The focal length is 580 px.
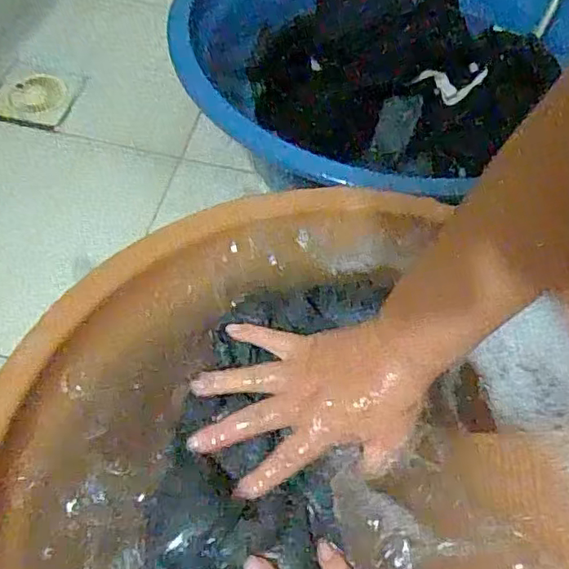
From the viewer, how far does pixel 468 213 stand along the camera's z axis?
0.475 m

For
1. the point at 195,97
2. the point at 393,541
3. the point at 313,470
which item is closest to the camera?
the point at 393,541

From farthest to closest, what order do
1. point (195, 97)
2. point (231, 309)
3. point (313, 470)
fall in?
point (195, 97) > point (231, 309) > point (313, 470)

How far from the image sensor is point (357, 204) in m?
0.476

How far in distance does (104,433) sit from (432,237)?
0.945 ft

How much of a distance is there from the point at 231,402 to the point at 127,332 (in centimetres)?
9.2

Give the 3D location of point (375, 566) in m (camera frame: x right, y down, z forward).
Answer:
(0.051, 0.157, 0.327)

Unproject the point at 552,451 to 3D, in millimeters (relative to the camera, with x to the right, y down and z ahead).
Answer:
(182, 113, 404)

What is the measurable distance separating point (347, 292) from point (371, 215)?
66mm

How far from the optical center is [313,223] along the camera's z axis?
470 millimetres

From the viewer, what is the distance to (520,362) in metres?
0.436

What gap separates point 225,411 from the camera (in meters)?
0.396

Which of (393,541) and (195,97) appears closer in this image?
(393,541)

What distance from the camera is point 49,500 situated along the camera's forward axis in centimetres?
35.3

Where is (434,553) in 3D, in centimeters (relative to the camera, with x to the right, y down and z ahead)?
(8.2, 14.7, 32.4)

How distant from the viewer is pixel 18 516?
34.5 centimetres

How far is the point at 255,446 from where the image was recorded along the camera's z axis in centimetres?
38.3

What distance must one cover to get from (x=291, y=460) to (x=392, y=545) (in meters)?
0.081

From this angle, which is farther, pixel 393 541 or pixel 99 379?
pixel 99 379

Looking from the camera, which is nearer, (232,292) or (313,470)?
(313,470)

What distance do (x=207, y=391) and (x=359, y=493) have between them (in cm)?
12.0

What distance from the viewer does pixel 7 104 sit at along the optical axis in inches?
29.48

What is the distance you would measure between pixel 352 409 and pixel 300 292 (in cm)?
11.7
